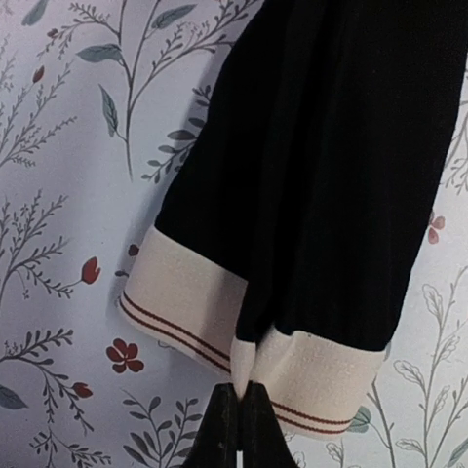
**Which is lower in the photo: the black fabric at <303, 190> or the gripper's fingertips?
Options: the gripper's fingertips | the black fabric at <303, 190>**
the gripper's fingertips

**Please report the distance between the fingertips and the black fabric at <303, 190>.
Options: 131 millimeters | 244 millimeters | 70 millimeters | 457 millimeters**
70 millimeters

